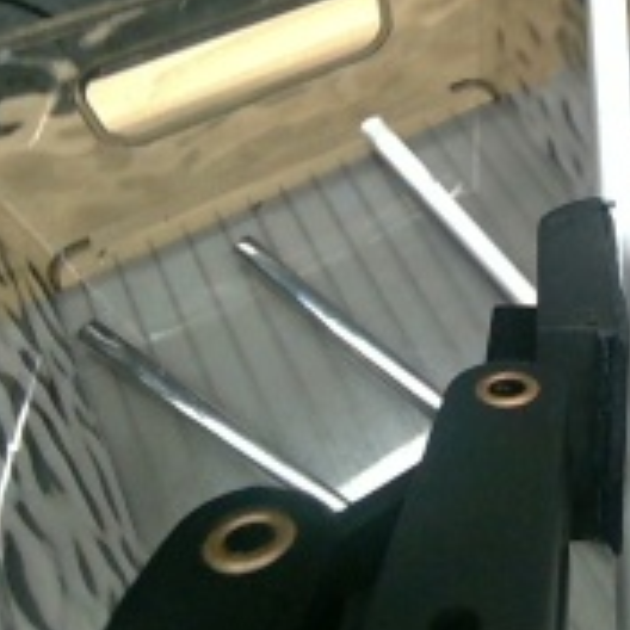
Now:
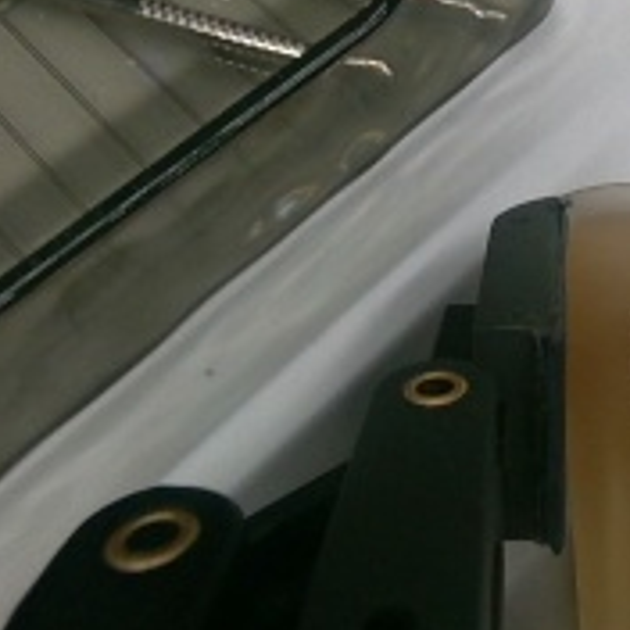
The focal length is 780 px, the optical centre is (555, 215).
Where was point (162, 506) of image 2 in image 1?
on the gripper
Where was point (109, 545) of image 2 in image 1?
on the gripper
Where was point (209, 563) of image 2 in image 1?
on the gripper
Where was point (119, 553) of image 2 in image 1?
on the gripper
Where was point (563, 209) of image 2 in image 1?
on the gripper
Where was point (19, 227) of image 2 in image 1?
out of view
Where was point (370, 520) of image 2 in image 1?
on the gripper
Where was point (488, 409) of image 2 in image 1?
on the gripper
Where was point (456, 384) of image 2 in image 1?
on the gripper
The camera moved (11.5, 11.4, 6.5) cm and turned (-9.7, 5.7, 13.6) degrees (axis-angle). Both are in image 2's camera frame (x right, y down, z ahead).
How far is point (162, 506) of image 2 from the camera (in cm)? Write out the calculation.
Same point in image 1: it moves with the camera, so can't triangulate
Estimated depth ≈ 5.9 cm
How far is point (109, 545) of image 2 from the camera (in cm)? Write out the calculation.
Same point in image 1: it moves with the camera, so can't triangulate
Estimated depth ≈ 5.5 cm
